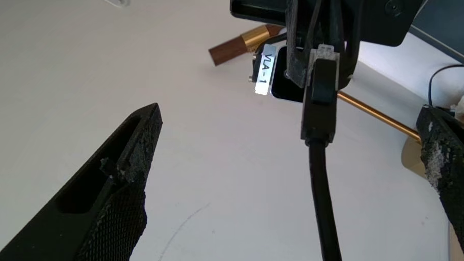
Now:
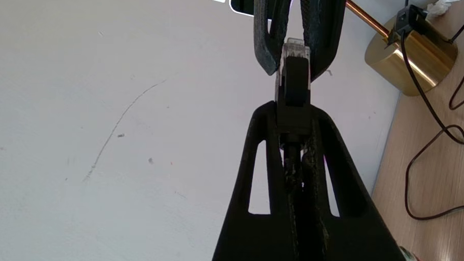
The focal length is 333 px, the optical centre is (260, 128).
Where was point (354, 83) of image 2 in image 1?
[397, 189]
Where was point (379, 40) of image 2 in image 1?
[413, 143]
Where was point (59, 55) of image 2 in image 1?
hidden
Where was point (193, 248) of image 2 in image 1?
out of view
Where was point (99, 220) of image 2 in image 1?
out of view
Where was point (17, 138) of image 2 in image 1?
out of view
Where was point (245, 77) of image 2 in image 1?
[286, 194]
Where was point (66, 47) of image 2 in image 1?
hidden
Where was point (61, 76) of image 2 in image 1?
hidden
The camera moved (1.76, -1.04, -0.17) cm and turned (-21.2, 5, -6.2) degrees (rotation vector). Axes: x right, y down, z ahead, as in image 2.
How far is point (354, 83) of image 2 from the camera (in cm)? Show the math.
In image 1: (397, 189)
Lens distortion: small
With the camera's turn undone = (397, 189) rotated by (21.2, -5, 6.2) degrees = (363, 77)
Shift in x = 363 - 354 = 9 px, too small to triangulate
Depth by eye ≈ 59.4 cm
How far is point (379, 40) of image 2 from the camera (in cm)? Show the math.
In image 1: (413, 143)
Lens distortion: small
With the camera's turn undone = (413, 143) rotated by (21.2, -5, 6.2) degrees = (389, 33)
Shift in x = 389 - 379 = 10 px
Pixels from centre = 389 - 260 = 129 px
Depth = (focal length · move right - pixels from centre · move ahead) / shift = (333 · 1.76 - 129 · (-0.17)) / 10 = (586.08 - (-21.93)) / 10 = 608.01 / 10 = 60.8 cm
